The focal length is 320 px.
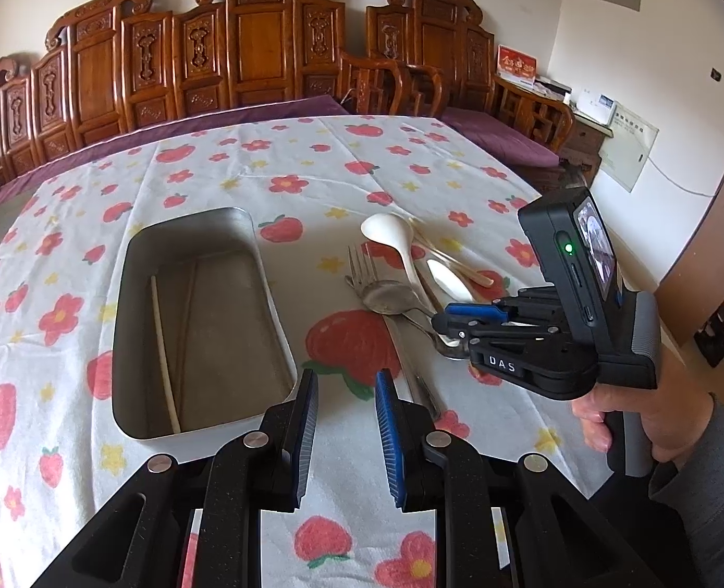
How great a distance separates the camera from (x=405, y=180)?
465 mm

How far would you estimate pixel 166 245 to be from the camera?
272mm

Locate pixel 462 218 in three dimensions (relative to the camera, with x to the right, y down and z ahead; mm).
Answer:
(136, -103, 411)

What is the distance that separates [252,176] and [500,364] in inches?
16.17

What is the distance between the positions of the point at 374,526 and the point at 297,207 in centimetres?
34.8

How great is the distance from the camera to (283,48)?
97.0 cm

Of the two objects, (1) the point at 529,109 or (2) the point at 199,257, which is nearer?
(2) the point at 199,257

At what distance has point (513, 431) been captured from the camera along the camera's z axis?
0.218m

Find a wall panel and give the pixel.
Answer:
(628,152)

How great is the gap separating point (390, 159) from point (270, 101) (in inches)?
35.22

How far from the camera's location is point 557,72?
1357 mm

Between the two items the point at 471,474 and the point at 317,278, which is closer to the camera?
the point at 471,474

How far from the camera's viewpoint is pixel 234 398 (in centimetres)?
21.3

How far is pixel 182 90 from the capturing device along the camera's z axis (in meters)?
0.917

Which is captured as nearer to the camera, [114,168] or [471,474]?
[471,474]

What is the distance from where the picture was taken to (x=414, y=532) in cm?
16.3

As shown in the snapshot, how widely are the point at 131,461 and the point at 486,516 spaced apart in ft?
0.769

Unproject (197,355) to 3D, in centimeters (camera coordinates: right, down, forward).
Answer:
(-13.2, 5.0, 23.1)
